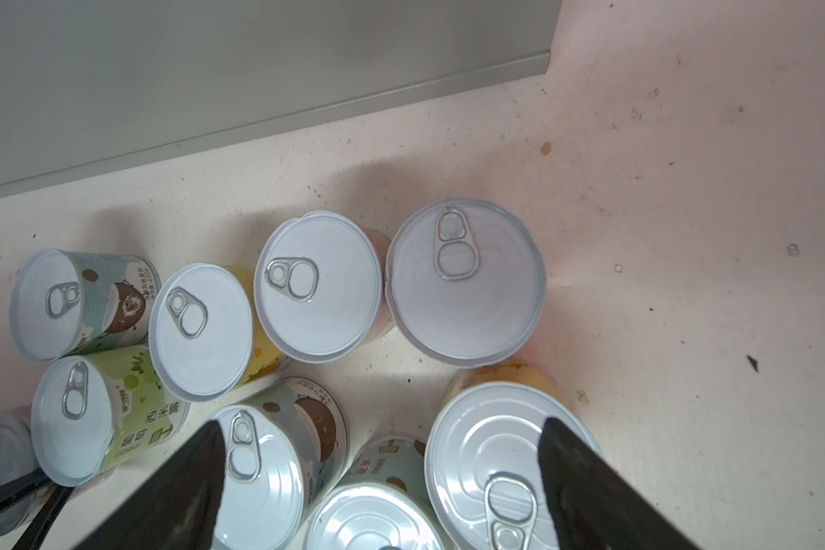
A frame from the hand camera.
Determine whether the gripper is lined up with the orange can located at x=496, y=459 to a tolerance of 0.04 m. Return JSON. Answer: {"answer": false}
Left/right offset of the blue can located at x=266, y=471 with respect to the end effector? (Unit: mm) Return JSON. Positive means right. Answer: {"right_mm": -56}
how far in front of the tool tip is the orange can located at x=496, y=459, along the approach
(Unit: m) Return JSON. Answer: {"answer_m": 0.039}
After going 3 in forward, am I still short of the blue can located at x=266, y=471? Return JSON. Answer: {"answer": false}
